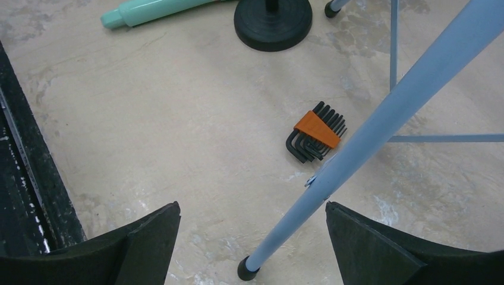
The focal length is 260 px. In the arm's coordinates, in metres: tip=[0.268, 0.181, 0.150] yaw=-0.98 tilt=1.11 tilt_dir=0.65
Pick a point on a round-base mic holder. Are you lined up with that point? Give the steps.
Round-base mic holder: pixel (271, 21)
Where the gripper would land if lowered vertically: (266, 227)
Offset right in the image ≈ 0.013 m
Offset up in the image ≈ 0.261 m
Image right, in the arm's axes = (cos(yaw), sin(yaw)) = (cos(-0.98), sin(-0.98)) = (0.557, -0.830)
Image up, in the arm's axes = (-sin(yaw), cos(yaw)) = (0.830, 0.557)
Move = offset right · image right + offset up · image up = 0.013 · (0.557, -0.830) + 0.261 · (0.830, 0.557) = (0.224, 0.135) m
Goal = tip + move = (0.268, 0.181) + (0.224, 0.135) = (0.492, 0.316) m
Length of the move = √(0.224² + 0.135²) = 0.262 m
Lined up (within 0.02 m)? 0.262 ≥ 0.02, so no
